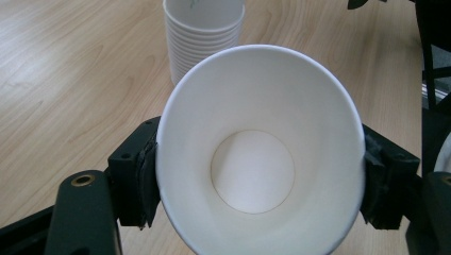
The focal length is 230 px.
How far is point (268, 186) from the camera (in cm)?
12.3
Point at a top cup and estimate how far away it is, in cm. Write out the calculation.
Position in the image: (209, 17)
Opposite edges: (169, 17), (241, 17)
Apparent size = 241 − 169 = 72 px
Physical size ≈ 6.2 cm
Distance = focal length × physical size / apparent size = 230 × 6.2 / 72 = 19.8 cm
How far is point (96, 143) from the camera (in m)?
0.230
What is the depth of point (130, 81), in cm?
27.2
